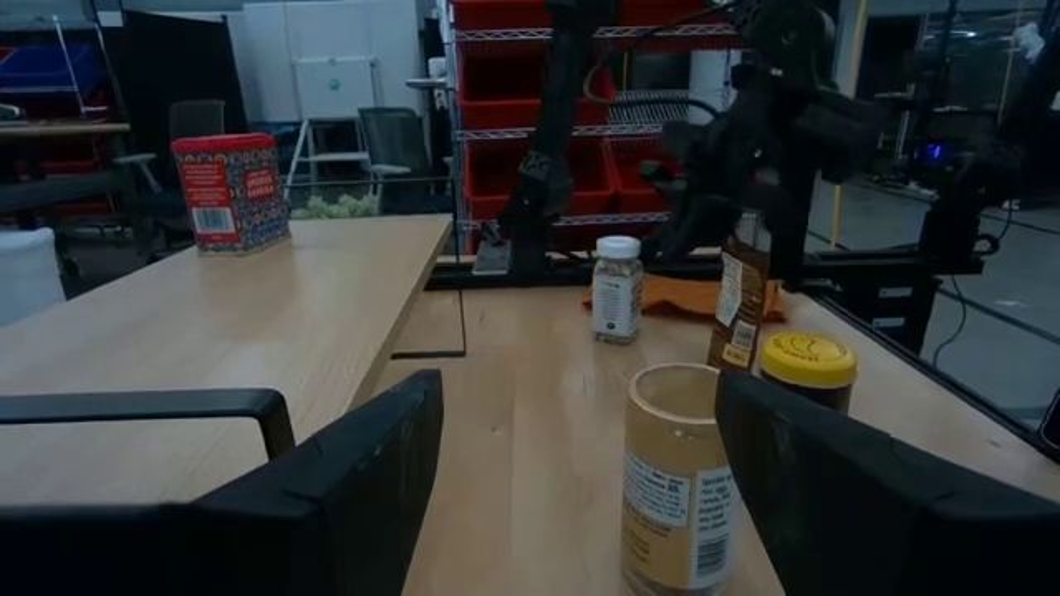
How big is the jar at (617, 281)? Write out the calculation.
Physical size ≈ 11.2 cm
Edges: (617, 237), (617, 343)
Size in the image = 343 - 237 = 106 px
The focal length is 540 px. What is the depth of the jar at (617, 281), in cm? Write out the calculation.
Distance from the camera = focal length * physical size / size in the image = 540 * 11.2 / 106 = 57.1 cm
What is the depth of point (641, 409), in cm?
24.5
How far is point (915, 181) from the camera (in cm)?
475.3
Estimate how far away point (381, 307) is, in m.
0.277
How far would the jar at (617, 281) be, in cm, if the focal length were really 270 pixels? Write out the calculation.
Distance from the camera = focal length * physical size / size in the image = 270 * 11.2 / 106 = 28.5 cm
